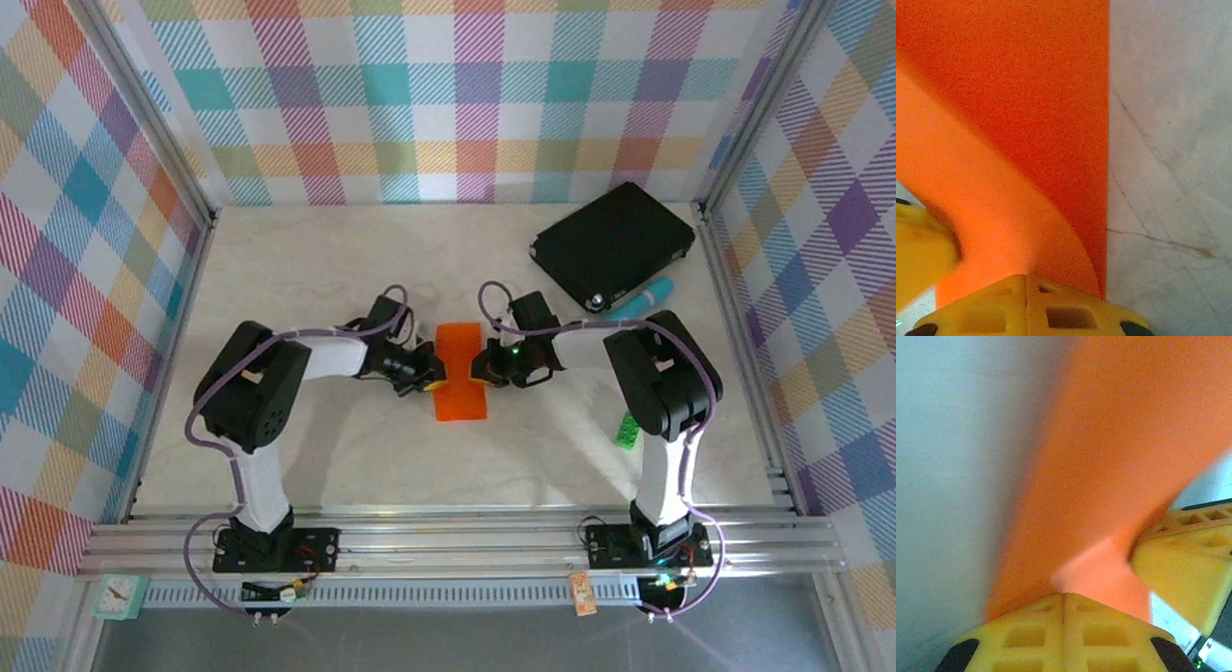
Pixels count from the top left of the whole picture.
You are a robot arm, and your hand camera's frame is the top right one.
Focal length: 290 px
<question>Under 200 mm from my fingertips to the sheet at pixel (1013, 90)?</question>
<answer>Yes.</answer>
